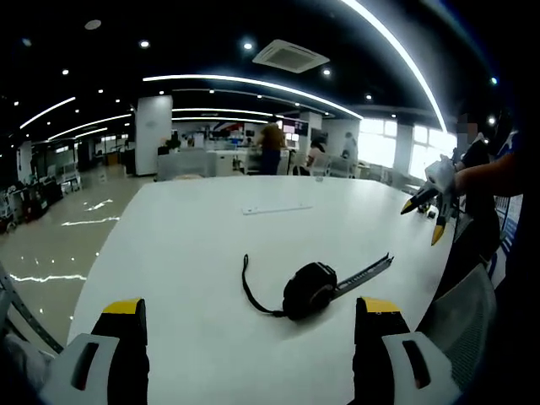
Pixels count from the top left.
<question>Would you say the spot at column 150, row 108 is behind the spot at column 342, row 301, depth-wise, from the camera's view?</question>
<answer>Yes</answer>
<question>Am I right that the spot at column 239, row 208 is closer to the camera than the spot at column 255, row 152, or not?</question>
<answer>Yes</answer>
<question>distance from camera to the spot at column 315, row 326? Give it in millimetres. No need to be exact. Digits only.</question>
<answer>229</answer>
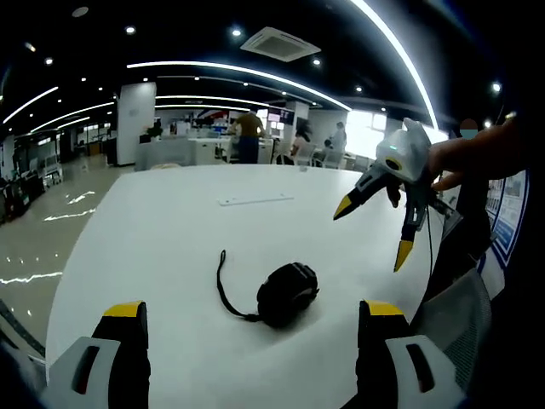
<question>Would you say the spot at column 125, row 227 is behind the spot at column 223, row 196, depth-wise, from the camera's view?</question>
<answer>No</answer>
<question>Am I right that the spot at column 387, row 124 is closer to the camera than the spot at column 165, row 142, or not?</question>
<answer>No</answer>
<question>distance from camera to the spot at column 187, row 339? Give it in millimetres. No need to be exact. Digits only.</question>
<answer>187</answer>
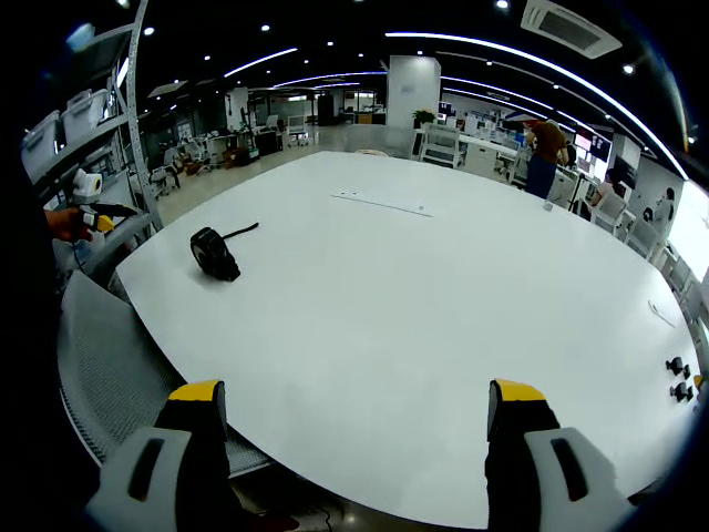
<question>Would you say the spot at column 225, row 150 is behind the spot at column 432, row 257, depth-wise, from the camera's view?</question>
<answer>Yes</answer>
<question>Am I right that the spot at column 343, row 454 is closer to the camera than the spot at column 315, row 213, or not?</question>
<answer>Yes</answer>
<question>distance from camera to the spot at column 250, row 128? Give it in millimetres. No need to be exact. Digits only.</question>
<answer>4065</answer>
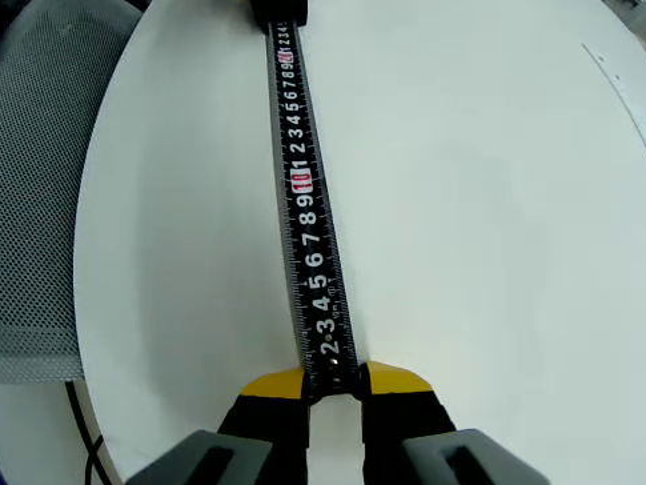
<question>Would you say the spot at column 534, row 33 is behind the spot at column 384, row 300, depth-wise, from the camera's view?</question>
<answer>Yes</answer>
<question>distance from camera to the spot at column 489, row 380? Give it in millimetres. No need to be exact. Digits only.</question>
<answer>121</answer>
